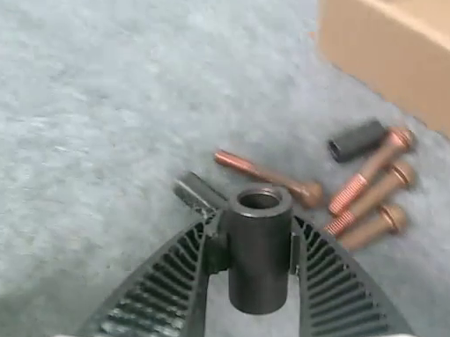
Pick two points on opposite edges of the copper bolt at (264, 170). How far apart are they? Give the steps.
True size: about 7.2 cm
Opposite edges: (223, 150), (321, 199)
Size in pixels = sqrt((321 - 223)^2 + (199 - 150)^2) = 110 px
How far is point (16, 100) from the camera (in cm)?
29.0
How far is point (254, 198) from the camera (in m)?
0.131
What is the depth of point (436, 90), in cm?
23.6
